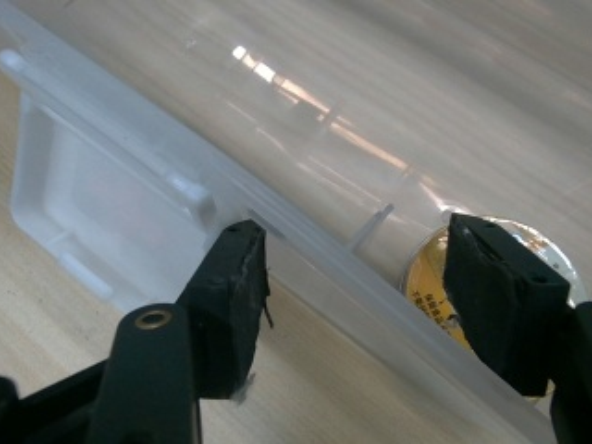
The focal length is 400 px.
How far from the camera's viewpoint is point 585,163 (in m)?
0.19

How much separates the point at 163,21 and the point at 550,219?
225 millimetres

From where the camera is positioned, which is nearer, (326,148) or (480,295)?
(480,295)

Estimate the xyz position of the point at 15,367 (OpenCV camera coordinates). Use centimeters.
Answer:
(-11.5, 6.0, 17.2)

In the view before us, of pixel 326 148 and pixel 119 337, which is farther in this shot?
pixel 326 148

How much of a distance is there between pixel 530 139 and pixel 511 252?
5.80 inches

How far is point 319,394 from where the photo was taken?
16.4 centimetres

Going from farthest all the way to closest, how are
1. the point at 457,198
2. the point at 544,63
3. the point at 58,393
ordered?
the point at 544,63 > the point at 457,198 > the point at 58,393

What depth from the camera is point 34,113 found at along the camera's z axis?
0.631 feet

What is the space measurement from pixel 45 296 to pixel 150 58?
0.13 metres

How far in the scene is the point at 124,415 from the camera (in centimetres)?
5.0

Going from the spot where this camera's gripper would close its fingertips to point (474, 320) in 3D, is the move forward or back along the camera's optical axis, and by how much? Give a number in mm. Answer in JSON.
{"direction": "back", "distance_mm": 28}

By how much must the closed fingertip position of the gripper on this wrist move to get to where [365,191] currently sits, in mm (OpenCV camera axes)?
(17, -21, 78)

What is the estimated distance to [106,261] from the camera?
0.606ft

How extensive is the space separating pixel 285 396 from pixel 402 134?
13.3 cm

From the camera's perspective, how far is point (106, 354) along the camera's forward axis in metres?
0.17

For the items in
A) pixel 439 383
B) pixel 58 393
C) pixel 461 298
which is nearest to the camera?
pixel 58 393

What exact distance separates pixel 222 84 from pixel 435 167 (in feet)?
0.38

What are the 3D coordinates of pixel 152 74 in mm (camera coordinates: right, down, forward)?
(-74, -77, 213)

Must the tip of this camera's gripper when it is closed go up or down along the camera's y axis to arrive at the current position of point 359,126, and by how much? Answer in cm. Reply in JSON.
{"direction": "up", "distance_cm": 5.4}

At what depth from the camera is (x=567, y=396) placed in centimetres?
6.4

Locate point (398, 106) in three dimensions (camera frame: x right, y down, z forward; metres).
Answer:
(0.053, -0.059, 0.203)

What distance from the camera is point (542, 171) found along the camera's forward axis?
0.623 ft

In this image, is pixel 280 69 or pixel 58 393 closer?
pixel 58 393

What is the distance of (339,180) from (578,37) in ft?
0.53

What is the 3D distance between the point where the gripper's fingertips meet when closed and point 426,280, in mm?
46

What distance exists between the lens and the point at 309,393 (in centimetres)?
16.4
